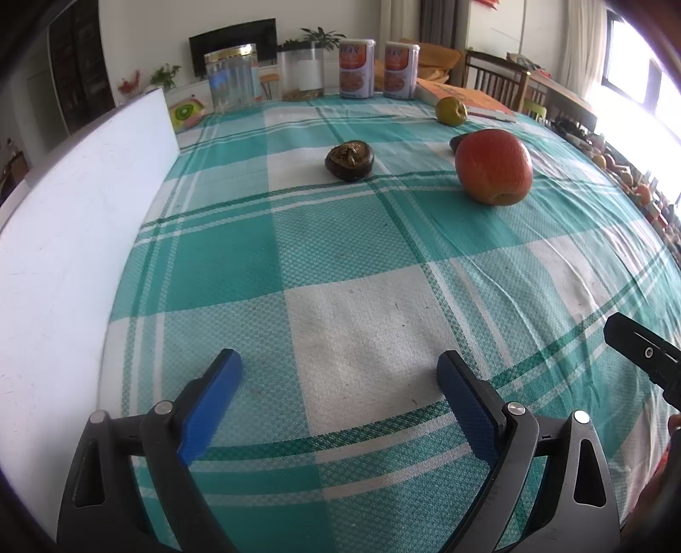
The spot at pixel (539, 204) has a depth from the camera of 19.9 centimetres.
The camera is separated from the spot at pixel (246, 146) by 25.8 centimetres.
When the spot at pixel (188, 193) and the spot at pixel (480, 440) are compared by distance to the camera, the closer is the spot at pixel (480, 440).
